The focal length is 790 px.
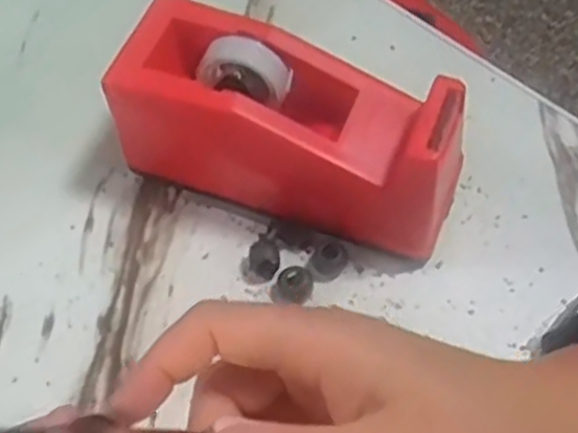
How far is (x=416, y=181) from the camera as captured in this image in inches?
12.46

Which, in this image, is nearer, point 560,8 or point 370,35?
point 370,35

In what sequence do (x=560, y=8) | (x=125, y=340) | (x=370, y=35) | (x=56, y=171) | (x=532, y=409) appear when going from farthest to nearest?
(x=560, y=8) > (x=370, y=35) > (x=56, y=171) > (x=125, y=340) > (x=532, y=409)

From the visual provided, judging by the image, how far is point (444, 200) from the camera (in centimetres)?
34.6

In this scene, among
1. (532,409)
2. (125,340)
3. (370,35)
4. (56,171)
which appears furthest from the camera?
(370,35)

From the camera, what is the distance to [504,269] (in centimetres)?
35.2

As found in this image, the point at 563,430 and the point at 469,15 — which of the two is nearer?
the point at 563,430

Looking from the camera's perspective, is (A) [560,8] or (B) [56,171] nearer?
(B) [56,171]

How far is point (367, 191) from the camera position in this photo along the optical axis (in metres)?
0.330

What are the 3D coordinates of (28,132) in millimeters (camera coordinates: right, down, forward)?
(-131, -42, 395)

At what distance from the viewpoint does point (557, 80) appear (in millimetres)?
1281

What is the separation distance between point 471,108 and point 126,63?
6.72 inches

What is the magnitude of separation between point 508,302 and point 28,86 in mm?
263

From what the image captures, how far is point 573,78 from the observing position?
1.277 m

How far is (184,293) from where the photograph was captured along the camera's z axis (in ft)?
1.146

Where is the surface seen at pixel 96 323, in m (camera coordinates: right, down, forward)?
(-0.084, 0.047, 0.345)

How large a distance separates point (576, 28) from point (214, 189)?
3.731 feet

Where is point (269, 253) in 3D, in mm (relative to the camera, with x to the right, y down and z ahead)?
(-9, 16, 346)

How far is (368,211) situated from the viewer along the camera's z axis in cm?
33.7

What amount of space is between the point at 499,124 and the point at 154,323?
7.53 inches

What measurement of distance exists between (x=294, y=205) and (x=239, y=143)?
0.129ft

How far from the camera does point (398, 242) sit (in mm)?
345

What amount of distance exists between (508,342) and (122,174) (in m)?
0.195
